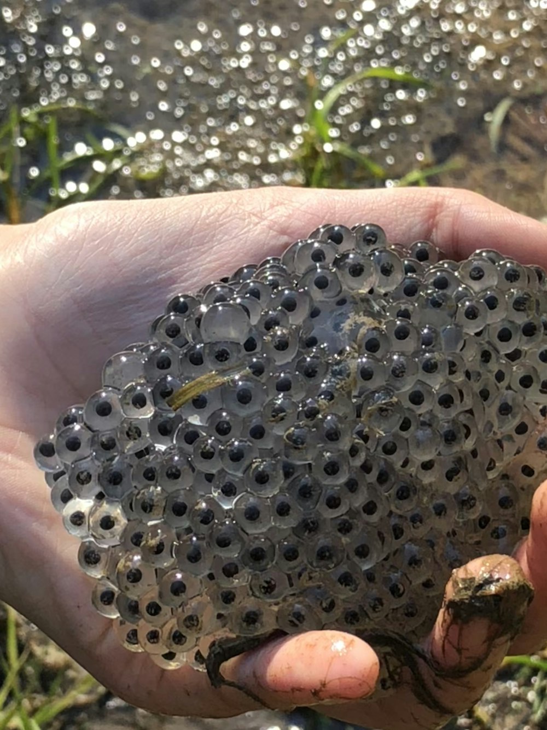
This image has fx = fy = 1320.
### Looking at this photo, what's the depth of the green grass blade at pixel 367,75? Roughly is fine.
19 in

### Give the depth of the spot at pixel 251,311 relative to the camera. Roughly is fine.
12 in

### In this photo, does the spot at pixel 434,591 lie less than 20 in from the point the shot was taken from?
Yes

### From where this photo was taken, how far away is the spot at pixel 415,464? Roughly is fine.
12 in

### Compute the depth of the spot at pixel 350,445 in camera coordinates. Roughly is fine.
11 in

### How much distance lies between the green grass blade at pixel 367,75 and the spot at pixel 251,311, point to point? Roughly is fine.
8 in

